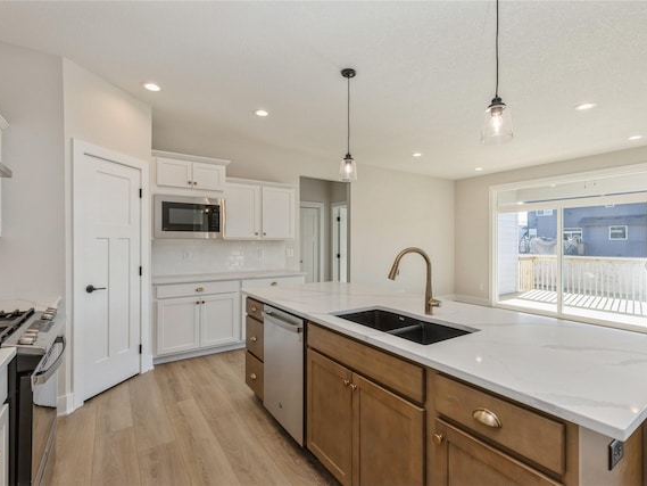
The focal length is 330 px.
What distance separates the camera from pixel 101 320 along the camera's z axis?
9.16 feet

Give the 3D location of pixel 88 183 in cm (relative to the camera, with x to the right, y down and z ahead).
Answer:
(-182, -46, 264)

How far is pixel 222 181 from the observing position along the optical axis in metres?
3.85

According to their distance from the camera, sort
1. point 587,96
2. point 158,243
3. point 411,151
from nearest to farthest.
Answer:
point 587,96, point 158,243, point 411,151

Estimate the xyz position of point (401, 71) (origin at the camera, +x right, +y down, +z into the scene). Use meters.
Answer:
(0.61, -1.33, 2.51)

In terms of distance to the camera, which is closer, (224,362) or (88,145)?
(88,145)

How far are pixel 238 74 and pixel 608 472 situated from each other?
3.05 meters

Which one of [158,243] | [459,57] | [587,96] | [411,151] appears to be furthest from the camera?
[411,151]

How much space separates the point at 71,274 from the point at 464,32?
3.22 m

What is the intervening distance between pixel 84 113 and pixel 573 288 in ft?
21.7

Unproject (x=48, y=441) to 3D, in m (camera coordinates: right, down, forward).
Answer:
(-1.27, 0.92, 1.59)

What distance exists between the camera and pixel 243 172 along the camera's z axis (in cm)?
446

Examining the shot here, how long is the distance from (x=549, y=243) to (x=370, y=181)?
322 cm

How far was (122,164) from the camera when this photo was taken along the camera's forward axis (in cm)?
296

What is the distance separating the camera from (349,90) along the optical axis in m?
2.84

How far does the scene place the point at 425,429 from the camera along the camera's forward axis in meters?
1.19

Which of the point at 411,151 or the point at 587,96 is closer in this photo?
the point at 587,96

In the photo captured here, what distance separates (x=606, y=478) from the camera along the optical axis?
88 cm

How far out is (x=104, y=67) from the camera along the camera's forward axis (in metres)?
2.60

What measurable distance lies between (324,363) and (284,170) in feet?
11.6

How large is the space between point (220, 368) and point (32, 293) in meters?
1.65

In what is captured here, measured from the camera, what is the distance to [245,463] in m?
1.92

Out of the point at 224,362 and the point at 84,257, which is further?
the point at 224,362
